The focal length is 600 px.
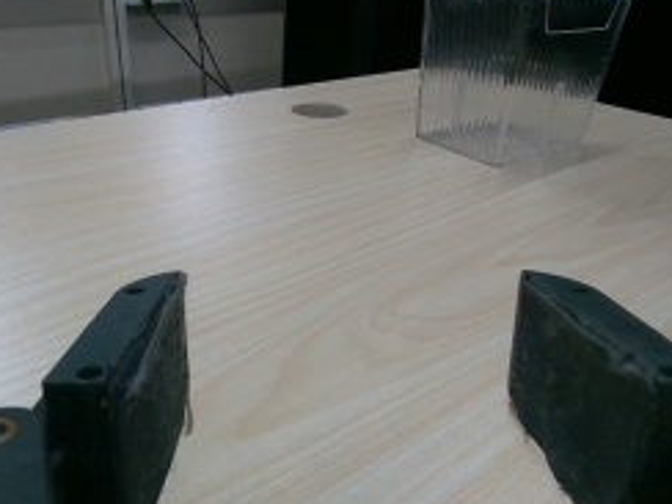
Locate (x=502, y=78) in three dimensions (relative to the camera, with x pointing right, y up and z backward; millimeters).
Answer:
(103, 108, -381)

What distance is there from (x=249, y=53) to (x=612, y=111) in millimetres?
1486

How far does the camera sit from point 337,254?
286 millimetres

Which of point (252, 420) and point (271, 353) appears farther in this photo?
point (271, 353)

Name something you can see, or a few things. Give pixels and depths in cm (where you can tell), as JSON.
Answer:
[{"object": "small dark round grommet", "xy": [315, 111], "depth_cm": 51.3}, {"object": "clear ribbed plastic container", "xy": [510, 64]}]

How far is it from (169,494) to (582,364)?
118mm

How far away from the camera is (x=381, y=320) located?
238 millimetres

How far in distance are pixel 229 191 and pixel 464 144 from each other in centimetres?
17.3

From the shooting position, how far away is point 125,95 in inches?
65.97

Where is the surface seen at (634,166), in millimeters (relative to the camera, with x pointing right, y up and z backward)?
(210, 60, -433)

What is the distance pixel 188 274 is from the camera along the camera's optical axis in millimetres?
260

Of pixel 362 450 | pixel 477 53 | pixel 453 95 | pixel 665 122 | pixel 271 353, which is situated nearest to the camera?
pixel 362 450

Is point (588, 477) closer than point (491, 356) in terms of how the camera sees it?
Yes

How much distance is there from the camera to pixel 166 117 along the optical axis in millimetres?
472

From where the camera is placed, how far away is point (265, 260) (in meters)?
0.28

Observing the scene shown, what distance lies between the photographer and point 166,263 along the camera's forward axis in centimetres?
26.6

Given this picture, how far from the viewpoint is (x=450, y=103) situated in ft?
1.38

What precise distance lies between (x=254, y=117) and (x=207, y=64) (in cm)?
141.7
